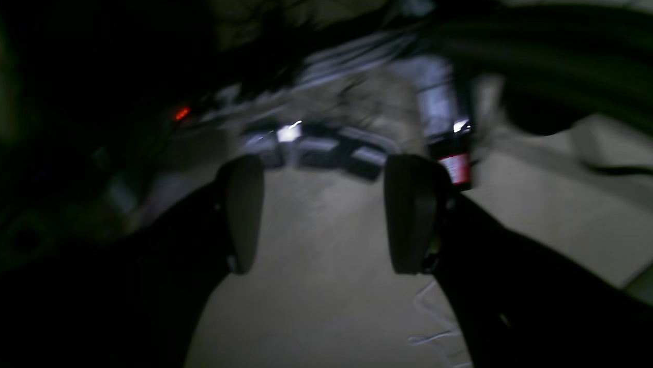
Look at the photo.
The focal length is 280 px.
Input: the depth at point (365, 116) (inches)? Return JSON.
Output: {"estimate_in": 24.3}
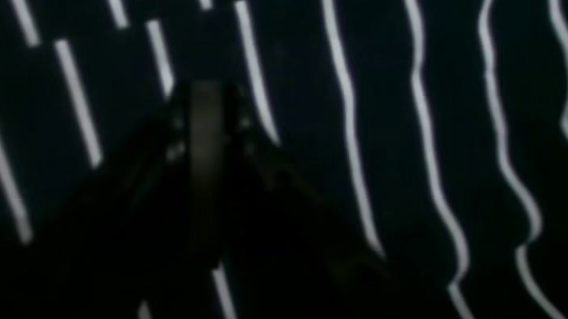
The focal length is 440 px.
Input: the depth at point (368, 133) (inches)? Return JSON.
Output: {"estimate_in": 6.4}
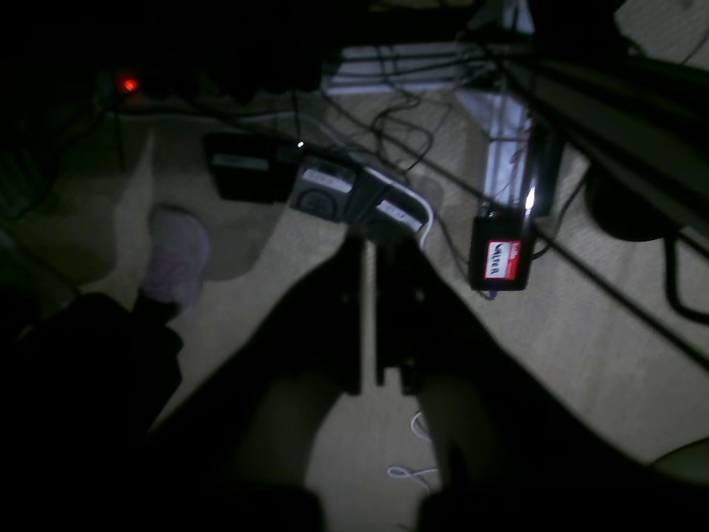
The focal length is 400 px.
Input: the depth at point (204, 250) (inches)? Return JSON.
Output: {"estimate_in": 29.1}
